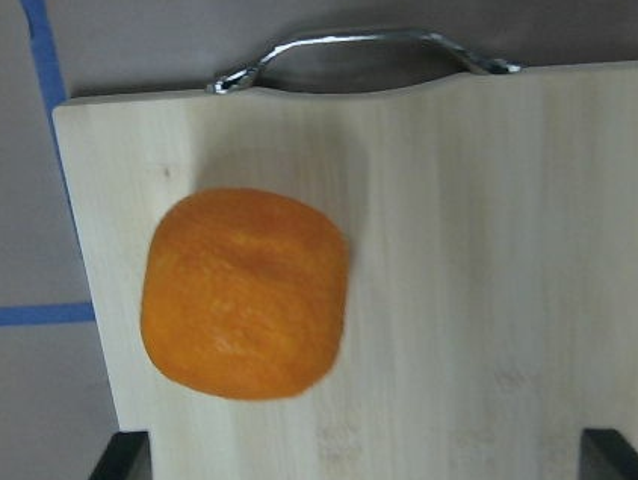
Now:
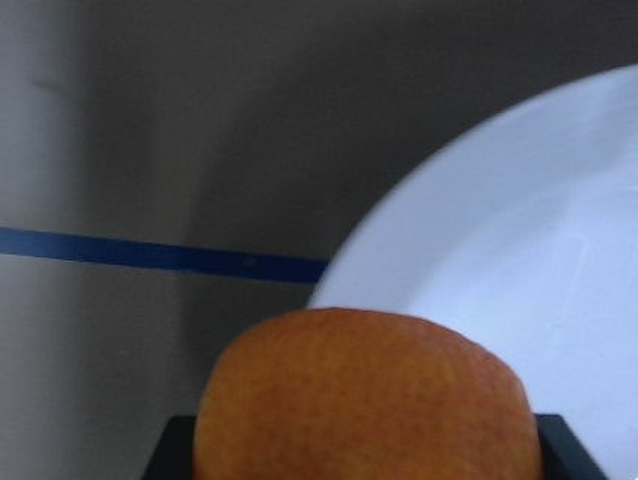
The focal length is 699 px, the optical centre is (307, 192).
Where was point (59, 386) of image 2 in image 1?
out of view
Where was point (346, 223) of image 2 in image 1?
out of view
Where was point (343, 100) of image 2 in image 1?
out of view
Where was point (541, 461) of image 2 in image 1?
on the gripper
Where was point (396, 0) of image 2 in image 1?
out of view
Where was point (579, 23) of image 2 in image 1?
out of view
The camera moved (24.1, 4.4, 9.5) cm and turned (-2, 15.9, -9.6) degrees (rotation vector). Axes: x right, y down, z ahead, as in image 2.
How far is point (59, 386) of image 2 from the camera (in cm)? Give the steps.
Same point in image 1: out of view, so can't triangulate
Depth by eye ≈ 24.2 cm
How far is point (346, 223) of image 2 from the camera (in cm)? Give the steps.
Same point in image 1: out of view, so can't triangulate
Depth by eye ≈ 22.4 cm
